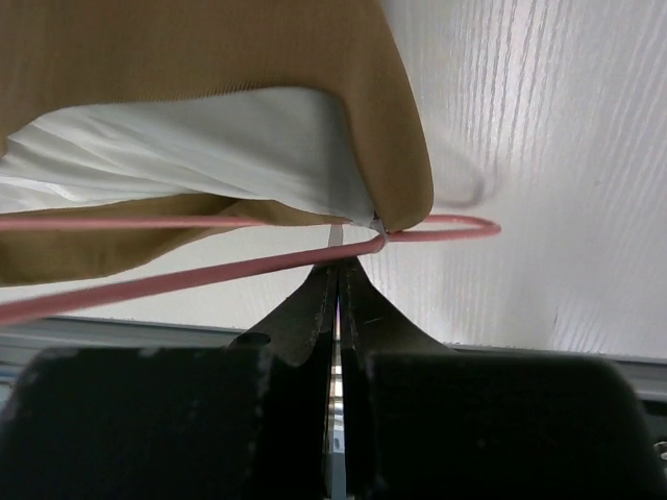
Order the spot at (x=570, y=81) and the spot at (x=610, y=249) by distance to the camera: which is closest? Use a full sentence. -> Checking the spot at (x=570, y=81) against the spot at (x=610, y=249), the one with less depth is the spot at (x=570, y=81).
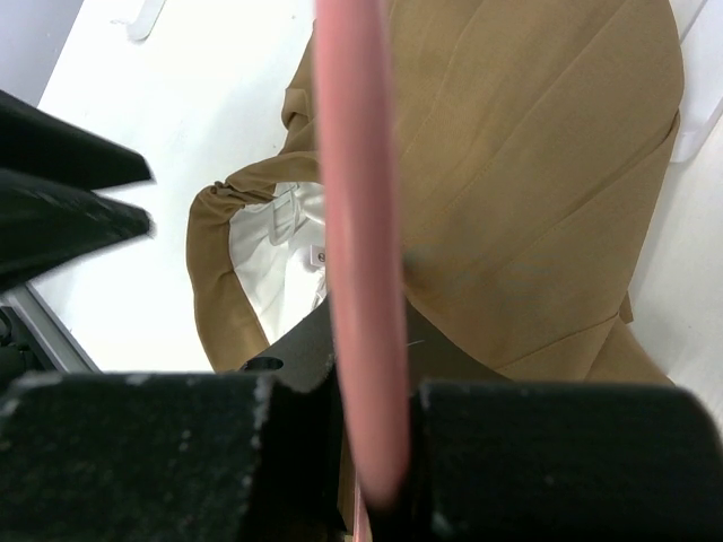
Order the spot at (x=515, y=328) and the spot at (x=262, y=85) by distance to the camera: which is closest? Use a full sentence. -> Checking the spot at (x=515, y=328) against the spot at (x=262, y=85), the one with less depth is the spot at (x=515, y=328).
